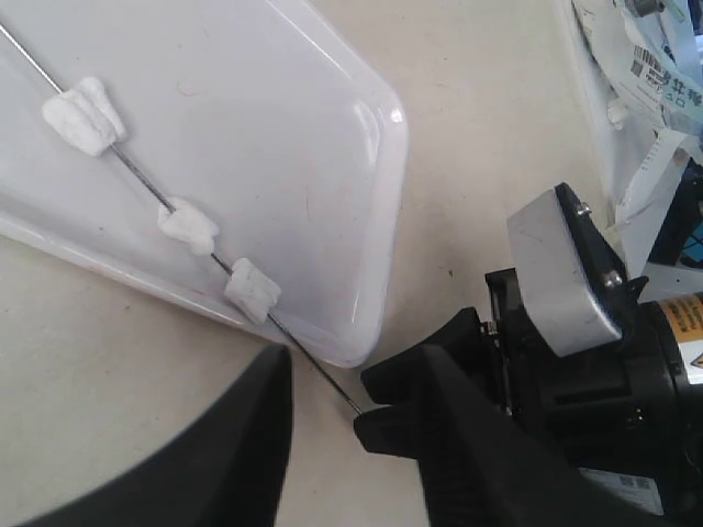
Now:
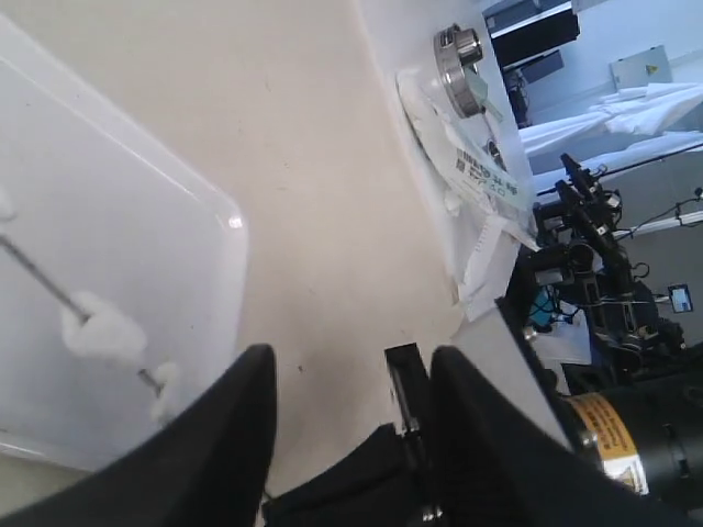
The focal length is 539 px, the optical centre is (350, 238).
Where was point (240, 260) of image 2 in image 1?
[399, 157]
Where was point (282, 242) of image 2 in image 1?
[439, 142]
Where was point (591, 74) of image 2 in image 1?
out of view
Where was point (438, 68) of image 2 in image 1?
out of view
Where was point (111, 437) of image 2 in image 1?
[285, 312]
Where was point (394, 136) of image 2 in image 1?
[559, 34]
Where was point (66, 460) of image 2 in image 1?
[250, 326]
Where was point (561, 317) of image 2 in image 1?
out of view
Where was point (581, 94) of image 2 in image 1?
out of view
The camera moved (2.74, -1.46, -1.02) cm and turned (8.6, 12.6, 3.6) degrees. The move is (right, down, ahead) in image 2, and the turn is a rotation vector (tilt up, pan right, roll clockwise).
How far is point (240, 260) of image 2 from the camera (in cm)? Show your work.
Match in image 1: (399, 157)
Lens distortion: small
Without the rotation = (399, 157) rotated by (-8.6, -12.6, -3.6) degrees = (277, 239)
Parallax in x = 277 - 240 = 37 px
Pixels from centre = 277 - 350 = -73 px
Depth = (focal length * move right - pixels from centre * move ahead) / parallax = (539 * 2.74 - (-73) * (-1.02)) / 37 = (1476.86 - 74.46) / 37 = 1402.4 / 37 = 37.9 cm
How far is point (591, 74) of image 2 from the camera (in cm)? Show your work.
Match in image 1: out of view, so can't triangulate
Depth by eye ≈ 542.1 cm
